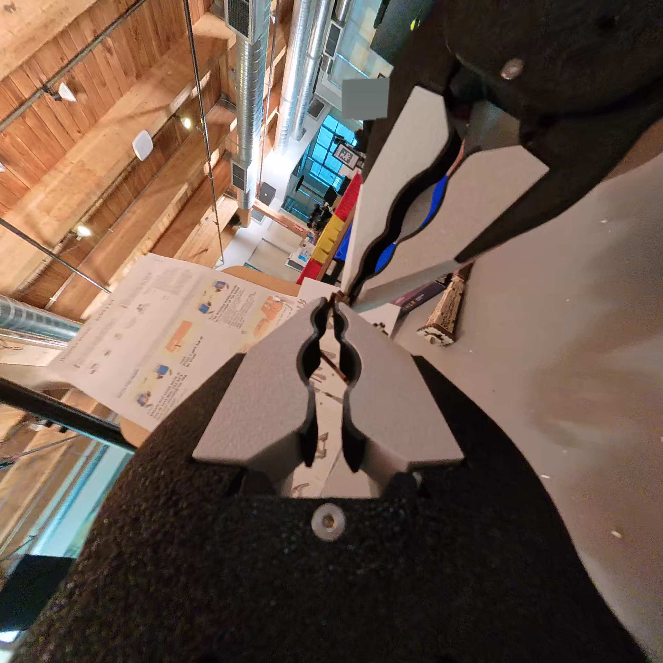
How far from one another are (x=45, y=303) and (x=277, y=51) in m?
5.549

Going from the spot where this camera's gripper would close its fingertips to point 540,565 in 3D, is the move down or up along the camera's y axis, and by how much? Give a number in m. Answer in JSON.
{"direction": "down", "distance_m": 0.055}

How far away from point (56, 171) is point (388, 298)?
407.0cm

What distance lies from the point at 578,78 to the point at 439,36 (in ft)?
0.173

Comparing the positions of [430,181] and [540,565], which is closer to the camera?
[540,565]

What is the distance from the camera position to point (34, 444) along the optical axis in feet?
13.993

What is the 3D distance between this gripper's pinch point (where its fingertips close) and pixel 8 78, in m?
3.628

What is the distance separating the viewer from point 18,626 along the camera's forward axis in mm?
1200

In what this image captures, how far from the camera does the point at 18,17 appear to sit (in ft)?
5.655

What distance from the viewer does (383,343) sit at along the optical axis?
0.335 feet

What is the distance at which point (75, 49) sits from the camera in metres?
2.409

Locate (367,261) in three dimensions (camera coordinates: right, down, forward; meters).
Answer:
(0.018, -0.035, 0.139)

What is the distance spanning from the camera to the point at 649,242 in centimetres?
14.6

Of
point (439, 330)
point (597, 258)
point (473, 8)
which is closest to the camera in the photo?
point (473, 8)

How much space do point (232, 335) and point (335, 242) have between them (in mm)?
1642

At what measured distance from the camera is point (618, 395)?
126mm

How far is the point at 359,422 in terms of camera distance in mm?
73

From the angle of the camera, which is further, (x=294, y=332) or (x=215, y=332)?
(x=215, y=332)

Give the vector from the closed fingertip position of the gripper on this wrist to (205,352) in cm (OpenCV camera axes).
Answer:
(-20.9, 4.9, 31.0)

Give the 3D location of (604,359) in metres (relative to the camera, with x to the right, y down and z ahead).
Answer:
(0.136, 0.014, 0.139)

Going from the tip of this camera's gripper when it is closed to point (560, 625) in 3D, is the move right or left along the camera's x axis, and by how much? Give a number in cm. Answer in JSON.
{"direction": "right", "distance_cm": 3.2}

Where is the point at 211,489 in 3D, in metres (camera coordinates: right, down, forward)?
(-0.025, 0.033, 0.058)

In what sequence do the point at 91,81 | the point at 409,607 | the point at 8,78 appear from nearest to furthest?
1. the point at 409,607
2. the point at 8,78
3. the point at 91,81

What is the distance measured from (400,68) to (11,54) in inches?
119.28

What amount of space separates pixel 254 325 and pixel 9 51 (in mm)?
2796

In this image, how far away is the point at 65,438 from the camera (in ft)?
15.374
